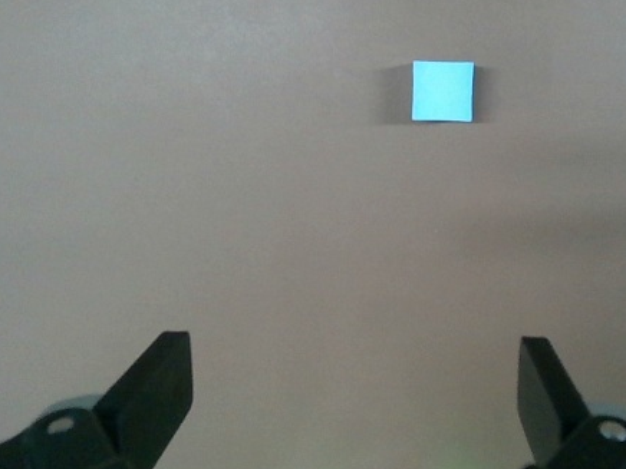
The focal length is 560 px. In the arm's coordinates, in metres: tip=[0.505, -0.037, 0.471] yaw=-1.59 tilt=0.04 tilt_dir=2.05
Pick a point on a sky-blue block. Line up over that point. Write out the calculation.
Sky-blue block: pixel (441, 83)
Going straight down, the gripper lands at: (396, 168)
Gap right in the image ≈ 0.048 m
Gap up in the image ≈ 0.093 m
Image right, in the arm's axes = (cos(yaw), sin(yaw)) = (cos(-1.59), sin(-1.59)) = (-0.019, -1.000)
Image up, in the arm's axes = (-sin(yaw), cos(yaw)) = (1.000, -0.019)
Move = gap right * image right + gap up * image up = 0.048 * (-0.019, -1.000) + 0.093 * (1.000, -0.019) = (0.092, -0.050) m
Goal = tip + move = (0.505, -0.037) + (0.092, -0.050) = (0.597, -0.087) m
Distance to move = sqrt(0.092^2 + (-0.050)^2) = 0.105 m
Lined up already (within 0.02 m)? 0.105 >= 0.02, so no
